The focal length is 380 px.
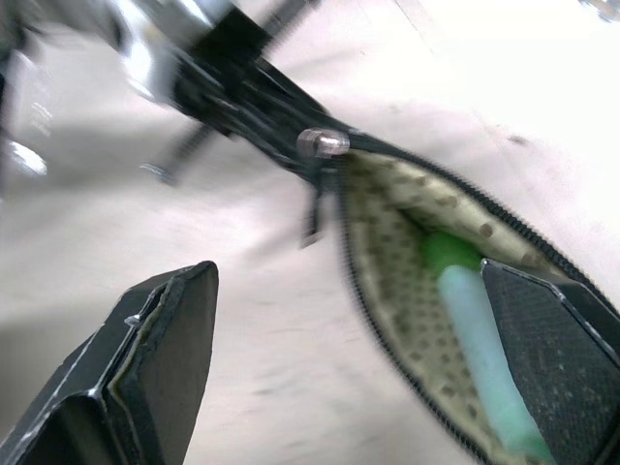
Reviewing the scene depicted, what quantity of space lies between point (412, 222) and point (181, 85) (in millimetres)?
123

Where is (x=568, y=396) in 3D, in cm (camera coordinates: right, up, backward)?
(4.8, -2.9, -6.8)

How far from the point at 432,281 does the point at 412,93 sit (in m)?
0.191

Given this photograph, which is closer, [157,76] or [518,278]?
[518,278]

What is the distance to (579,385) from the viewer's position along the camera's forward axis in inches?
2.57

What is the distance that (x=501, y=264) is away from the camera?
94 millimetres

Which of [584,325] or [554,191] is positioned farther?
[554,191]

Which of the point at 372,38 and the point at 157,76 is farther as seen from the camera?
the point at 372,38

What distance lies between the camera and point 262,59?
173 mm

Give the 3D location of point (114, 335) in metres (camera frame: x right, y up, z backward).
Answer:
(-0.032, -0.017, -0.063)

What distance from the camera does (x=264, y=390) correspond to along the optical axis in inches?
7.68

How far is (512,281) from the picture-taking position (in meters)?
0.086

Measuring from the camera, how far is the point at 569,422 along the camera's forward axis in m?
0.069

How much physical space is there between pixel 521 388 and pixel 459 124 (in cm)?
23.5

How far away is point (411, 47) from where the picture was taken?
1.081 ft

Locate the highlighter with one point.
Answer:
(480, 357)

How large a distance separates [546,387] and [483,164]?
21.4cm

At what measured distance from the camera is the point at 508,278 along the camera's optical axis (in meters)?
0.089
